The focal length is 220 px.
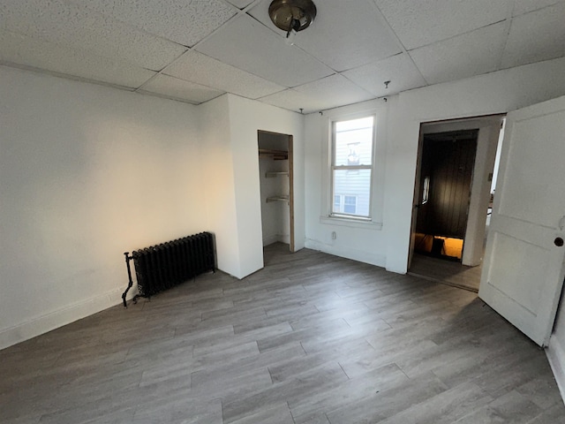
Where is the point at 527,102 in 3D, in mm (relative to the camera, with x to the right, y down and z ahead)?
(2411, -1082, 2123)

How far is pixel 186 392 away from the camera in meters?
1.54

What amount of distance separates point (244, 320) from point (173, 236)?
1612 millimetres

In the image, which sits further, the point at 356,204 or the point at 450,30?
the point at 356,204

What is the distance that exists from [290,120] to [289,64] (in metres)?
1.70

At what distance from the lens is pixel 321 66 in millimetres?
2037

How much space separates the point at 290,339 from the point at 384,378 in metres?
0.79

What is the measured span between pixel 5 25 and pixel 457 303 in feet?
14.7

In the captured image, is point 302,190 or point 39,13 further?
point 302,190

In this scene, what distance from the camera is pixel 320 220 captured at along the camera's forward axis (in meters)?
4.06

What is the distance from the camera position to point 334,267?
11.3ft

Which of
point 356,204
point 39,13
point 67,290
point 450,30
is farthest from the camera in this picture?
point 356,204

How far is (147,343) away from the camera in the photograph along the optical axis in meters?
2.01

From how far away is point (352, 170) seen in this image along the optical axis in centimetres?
366

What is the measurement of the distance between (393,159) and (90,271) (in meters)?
4.02

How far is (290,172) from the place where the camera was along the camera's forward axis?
3.90 metres

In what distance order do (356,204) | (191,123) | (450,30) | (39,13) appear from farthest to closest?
(356,204), (191,123), (450,30), (39,13)

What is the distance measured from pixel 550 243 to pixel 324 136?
2.94 m

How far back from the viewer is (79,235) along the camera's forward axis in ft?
7.58

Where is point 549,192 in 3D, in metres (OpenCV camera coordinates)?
(2.27, -0.17, 1.84)

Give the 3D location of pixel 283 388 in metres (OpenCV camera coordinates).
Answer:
(0.01, 1.26, 1.55)

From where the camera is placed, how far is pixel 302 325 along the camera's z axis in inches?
85.7

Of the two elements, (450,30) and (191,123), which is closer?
(450,30)
